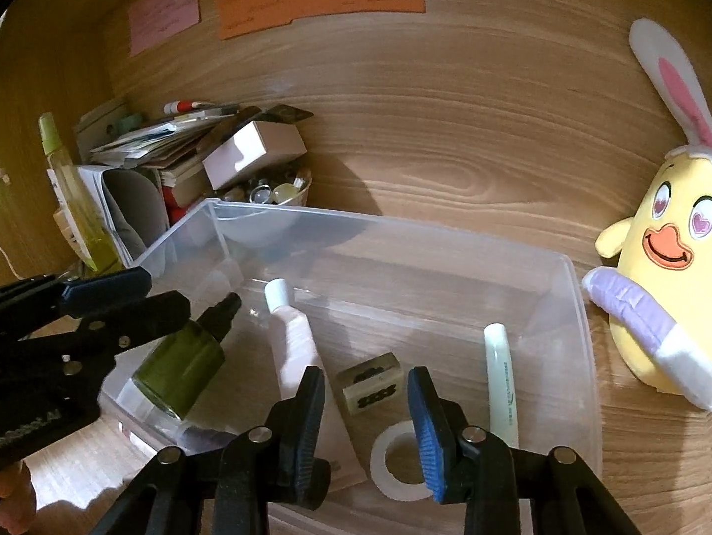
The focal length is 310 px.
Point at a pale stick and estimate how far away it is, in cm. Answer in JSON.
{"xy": [501, 384], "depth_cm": 16.3}
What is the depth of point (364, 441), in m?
0.16
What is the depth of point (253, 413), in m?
0.17
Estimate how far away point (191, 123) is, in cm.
20.1
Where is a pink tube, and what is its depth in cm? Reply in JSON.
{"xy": [301, 348], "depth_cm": 18.3}
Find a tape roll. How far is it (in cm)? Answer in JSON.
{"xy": [398, 460], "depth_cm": 14.5}
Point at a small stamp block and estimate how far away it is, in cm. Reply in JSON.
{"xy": [371, 389], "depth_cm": 15.4}
